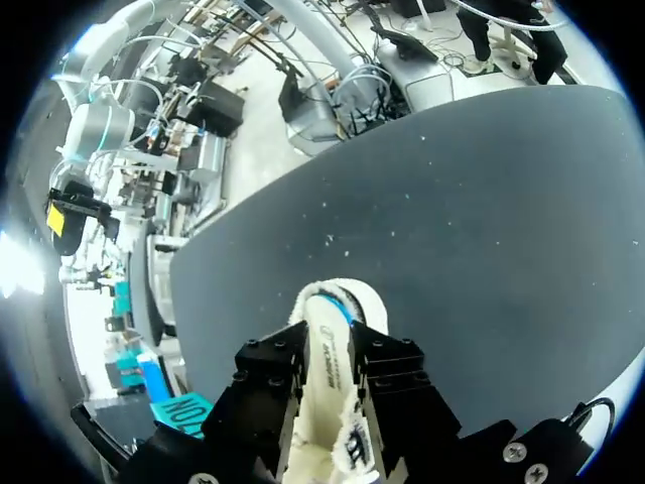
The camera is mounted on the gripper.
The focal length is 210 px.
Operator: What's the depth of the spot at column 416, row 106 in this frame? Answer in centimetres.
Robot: 72.9 cm
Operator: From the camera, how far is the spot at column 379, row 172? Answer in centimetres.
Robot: 19.8 cm
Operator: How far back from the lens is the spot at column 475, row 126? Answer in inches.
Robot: 5.7 in
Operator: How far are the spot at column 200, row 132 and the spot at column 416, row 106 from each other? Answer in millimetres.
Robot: 1924 mm
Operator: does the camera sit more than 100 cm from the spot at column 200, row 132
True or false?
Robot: True
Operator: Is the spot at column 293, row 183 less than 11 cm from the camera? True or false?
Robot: False
